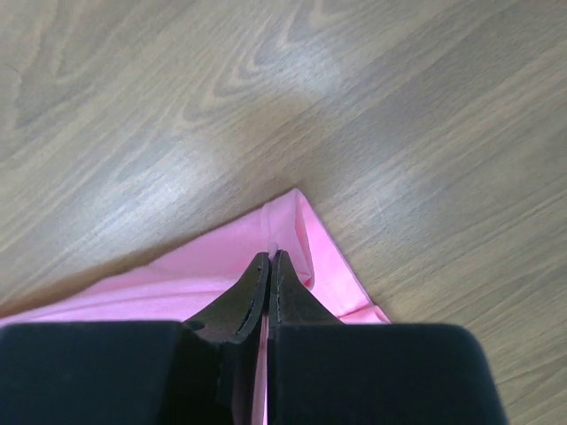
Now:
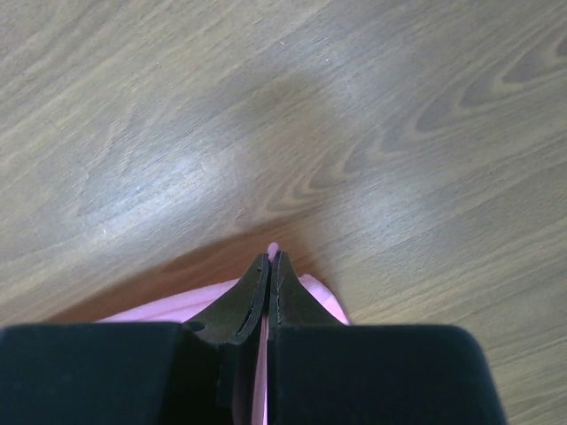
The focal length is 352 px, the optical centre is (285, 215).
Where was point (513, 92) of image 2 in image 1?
out of view
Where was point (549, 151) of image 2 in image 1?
out of view
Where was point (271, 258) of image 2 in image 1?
on the gripper
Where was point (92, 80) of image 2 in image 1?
out of view
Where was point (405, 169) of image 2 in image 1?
[351, 32]
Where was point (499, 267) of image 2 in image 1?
[465, 132]
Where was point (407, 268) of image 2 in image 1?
[369, 145]
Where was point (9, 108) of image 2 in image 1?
out of view
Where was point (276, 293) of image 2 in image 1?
on the gripper
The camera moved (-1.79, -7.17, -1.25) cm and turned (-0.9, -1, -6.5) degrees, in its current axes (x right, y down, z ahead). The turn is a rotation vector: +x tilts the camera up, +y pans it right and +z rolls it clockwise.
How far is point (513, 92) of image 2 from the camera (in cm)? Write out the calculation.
Match in image 1: out of view, so can't triangulate
Depth ≈ 18.5 cm
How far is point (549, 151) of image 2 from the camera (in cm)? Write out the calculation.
Match in image 1: out of view, so can't triangulate
Depth ≈ 19.3 cm
